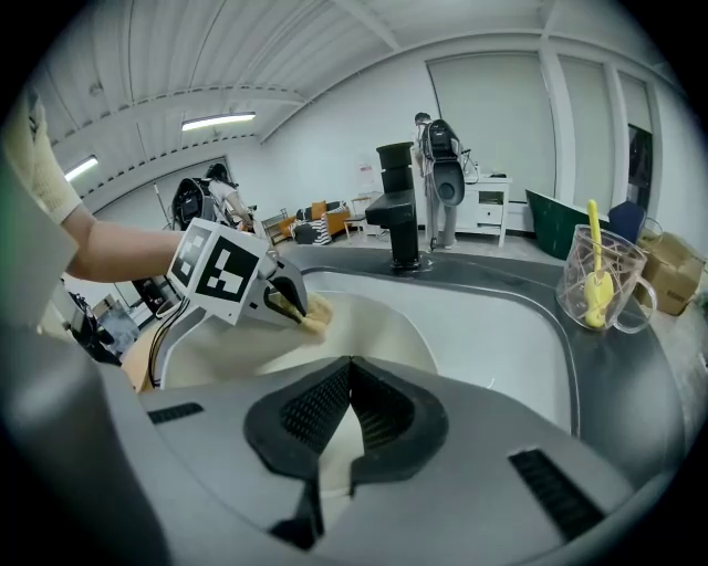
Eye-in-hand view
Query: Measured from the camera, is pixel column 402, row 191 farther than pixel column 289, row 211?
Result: No
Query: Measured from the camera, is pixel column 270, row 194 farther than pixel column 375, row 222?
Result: Yes
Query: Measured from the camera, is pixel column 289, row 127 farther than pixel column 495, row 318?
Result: Yes
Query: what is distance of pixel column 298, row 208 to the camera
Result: 3.89 meters
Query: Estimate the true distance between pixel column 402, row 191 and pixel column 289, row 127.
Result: 4.39 meters
